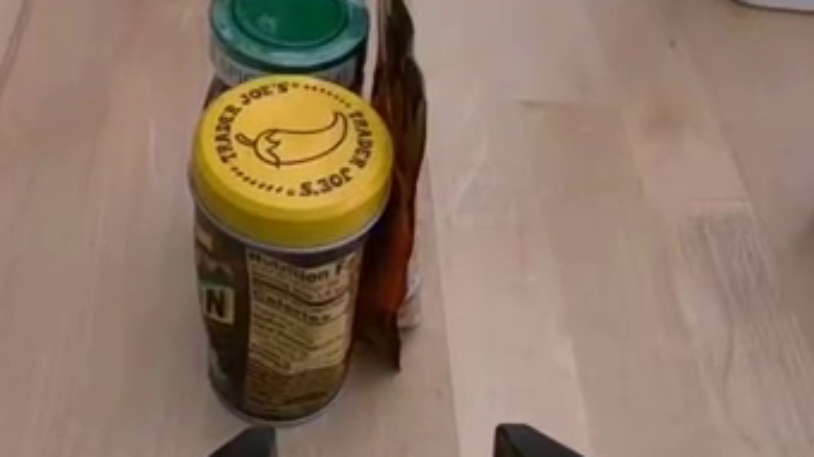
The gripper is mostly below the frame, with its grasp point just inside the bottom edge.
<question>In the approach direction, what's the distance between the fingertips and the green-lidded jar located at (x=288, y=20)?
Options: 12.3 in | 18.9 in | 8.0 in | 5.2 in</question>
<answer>5.2 in</answer>
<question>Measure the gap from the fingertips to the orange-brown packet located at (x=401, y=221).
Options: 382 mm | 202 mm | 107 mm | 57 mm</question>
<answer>107 mm</answer>
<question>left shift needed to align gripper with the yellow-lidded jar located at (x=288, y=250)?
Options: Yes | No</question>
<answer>Yes</answer>
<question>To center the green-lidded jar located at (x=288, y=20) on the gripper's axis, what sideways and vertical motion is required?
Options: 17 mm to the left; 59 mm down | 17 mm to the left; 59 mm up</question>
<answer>17 mm to the left; 59 mm up</answer>
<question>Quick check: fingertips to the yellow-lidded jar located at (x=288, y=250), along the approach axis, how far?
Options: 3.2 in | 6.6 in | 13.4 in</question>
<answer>3.2 in</answer>
